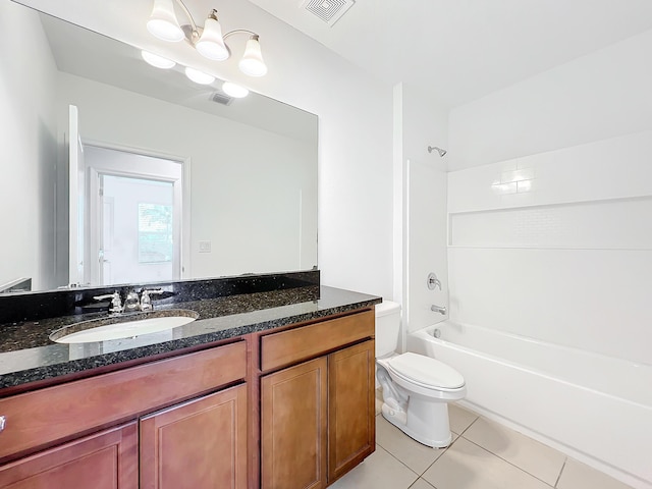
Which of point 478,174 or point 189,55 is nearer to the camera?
point 189,55

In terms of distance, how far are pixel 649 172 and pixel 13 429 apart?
118 inches

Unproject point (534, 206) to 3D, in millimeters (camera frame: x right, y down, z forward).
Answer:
(1640, -301, 2209)

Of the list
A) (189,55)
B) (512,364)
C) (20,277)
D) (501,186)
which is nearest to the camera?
(20,277)

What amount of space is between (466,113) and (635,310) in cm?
200

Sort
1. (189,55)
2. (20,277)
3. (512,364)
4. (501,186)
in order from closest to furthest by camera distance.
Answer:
(20,277) → (189,55) → (512,364) → (501,186)

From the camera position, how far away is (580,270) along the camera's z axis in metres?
2.03

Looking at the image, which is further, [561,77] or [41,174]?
[561,77]

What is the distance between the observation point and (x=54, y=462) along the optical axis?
65cm

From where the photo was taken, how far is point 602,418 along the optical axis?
1.46 meters

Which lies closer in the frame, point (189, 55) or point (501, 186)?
point (189, 55)

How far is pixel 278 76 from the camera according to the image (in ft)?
5.54

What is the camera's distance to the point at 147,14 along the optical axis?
4.09 feet

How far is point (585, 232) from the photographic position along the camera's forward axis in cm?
201

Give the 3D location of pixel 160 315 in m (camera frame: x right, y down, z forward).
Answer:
(-0.68, 0.29, 1.15)

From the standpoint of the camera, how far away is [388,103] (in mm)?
2348

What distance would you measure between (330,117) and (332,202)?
1.93ft

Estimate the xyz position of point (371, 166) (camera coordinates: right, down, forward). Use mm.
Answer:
(356, -611, 2201)

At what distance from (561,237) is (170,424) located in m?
2.64

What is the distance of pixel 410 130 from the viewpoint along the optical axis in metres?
2.39

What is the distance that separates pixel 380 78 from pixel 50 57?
2.01 m

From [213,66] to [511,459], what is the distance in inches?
104

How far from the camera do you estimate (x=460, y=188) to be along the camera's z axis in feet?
8.61
